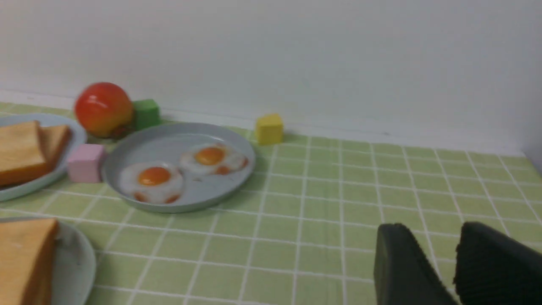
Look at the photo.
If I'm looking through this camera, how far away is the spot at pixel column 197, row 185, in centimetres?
Depth: 47.4 centimetres.
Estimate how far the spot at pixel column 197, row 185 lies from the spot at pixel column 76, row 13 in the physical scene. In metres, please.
Estimated: 0.335 metres.
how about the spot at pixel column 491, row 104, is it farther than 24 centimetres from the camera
yes
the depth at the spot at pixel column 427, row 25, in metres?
Around 0.521 metres.
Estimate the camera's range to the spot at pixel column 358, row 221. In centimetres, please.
44.2 centimetres from the camera.
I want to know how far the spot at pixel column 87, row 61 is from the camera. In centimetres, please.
Somewhere near 61.2 centimetres.
